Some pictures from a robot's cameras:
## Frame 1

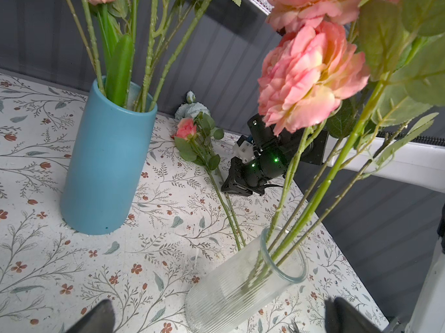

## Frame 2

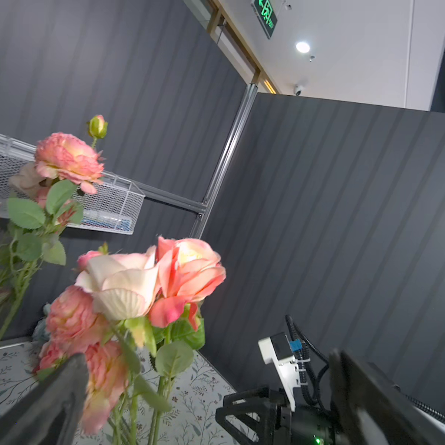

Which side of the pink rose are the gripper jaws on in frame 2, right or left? right
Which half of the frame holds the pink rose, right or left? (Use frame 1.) right
